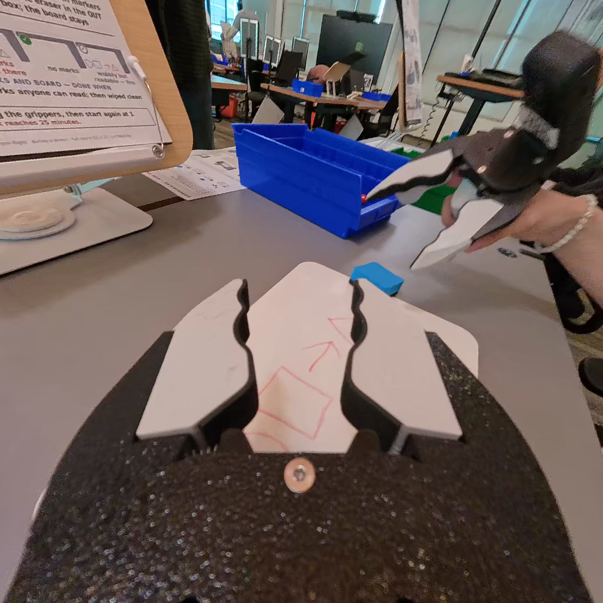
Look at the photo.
<question>I'm trying to tell which is farther from the camera, the spot at (79, 56) or the spot at (506, 280).</question>
<answer>spot at (506, 280)</answer>
<question>I'm trying to tell which is farther from the camera, the spot at (427, 253) or the spot at (205, 261).</question>
<answer>spot at (205, 261)</answer>
<question>I'm trying to tell which is farther from the camera, the spot at (505, 3) or the spot at (306, 157).</question>
<answer>spot at (505, 3)</answer>
<question>The spot at (544, 277) is how far from the camera (centimetres)? Roughly is fine. Digits only.</question>
<answer>43</answer>
<question>Please determine how far apart the spot at (427, 253) and the spot at (544, 277) are. I need it in centimetres. Roughly is fine. Digits only.</question>
<answer>35</answer>
